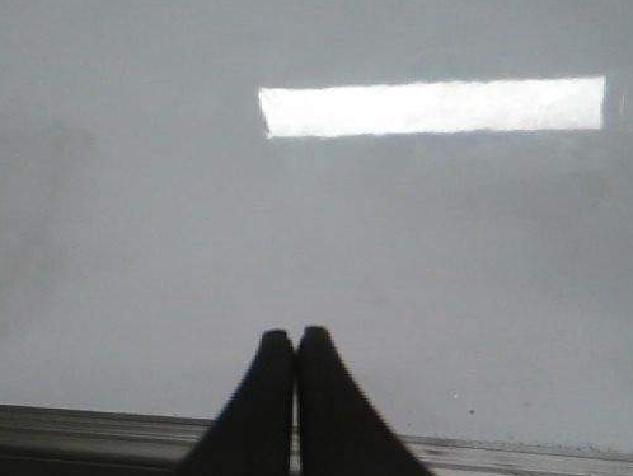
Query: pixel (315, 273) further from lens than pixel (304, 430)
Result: Yes
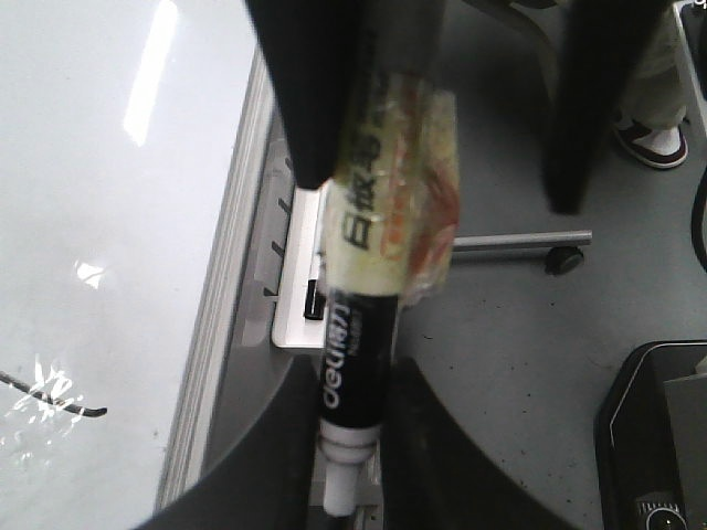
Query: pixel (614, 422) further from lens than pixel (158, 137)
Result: Yes
